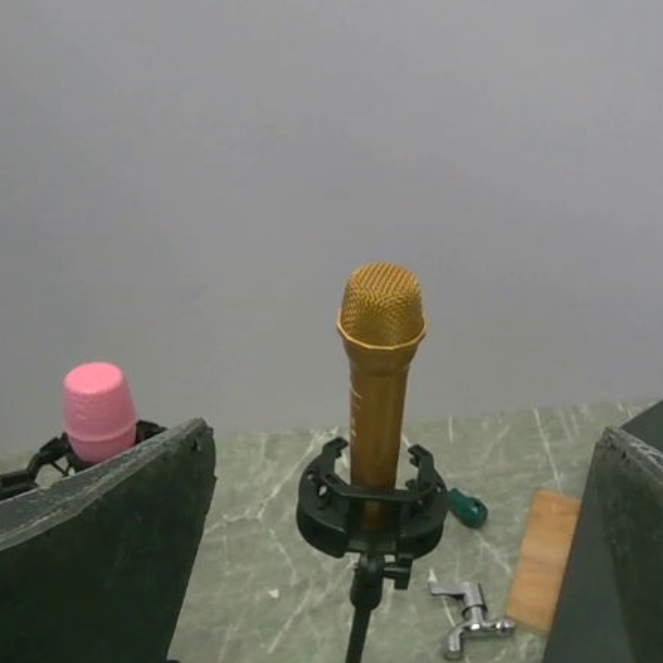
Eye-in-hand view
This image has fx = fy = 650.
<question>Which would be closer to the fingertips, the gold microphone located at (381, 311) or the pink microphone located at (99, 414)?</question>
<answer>gold microphone</answer>
